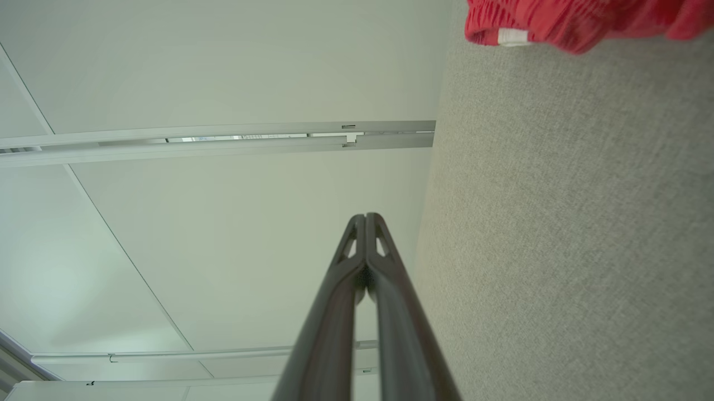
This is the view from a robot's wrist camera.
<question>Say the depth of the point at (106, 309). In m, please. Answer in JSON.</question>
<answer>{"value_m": 1.016}</answer>
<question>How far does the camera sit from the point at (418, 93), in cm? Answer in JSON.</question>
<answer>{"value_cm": 67.7}</answer>
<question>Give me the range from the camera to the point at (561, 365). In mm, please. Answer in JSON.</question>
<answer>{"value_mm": 167}</answer>
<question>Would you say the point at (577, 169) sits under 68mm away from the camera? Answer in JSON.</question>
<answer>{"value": false}</answer>
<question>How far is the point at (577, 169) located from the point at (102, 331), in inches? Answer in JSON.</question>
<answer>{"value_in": 64.0}</answer>
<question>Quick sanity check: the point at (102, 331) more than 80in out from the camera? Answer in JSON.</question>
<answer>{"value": false}</answer>
